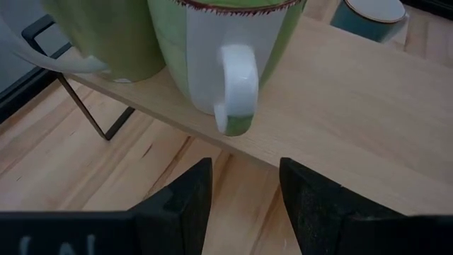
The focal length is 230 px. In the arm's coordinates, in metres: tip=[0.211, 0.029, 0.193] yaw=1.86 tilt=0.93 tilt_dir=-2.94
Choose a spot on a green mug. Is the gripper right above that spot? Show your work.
Green mug: at (226, 49)
Spot straight below the gripper: (216, 237)
Error right in the image ≈ -0.015 m (measured parallel to the ground, though from here the point appears right of the landing spot)
Error up in the image ≈ 0.049 m
Image right, in the arm's axes = (cos(yaw), sin(yaw)) = (cos(1.86), sin(1.86)) = (-0.285, 0.958)
Image up, in the arm's axes = (-sin(yaw), cos(yaw)) = (-0.958, -0.285)
Move = error right × image right + error up × image up = -0.015 × (-0.285, 0.958) + 0.049 × (-0.958, -0.285) = (-0.043, -0.028) m
Goal = tip + move = (0.211, 0.029) + (-0.043, -0.028) = (0.168, 0.001) m
Distance to move = √((-0.043)² + (-0.028)²) = 0.051 m
Lined up (within 0.02 m)? 0.051 ≥ 0.02, so no
